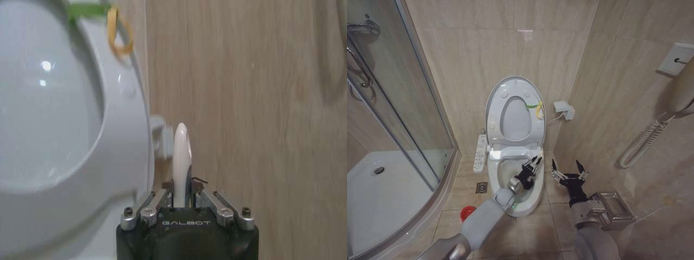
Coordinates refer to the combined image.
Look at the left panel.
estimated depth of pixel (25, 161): 265 millimeters.
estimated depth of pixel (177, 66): 715 millimeters.
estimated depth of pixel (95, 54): 339 millimeters.
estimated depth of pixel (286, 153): 436 millimeters.
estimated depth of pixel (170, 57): 747 millimeters.
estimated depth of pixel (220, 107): 573 millimeters.
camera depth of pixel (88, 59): 357 millimeters.
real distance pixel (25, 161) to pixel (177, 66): 560 millimeters.
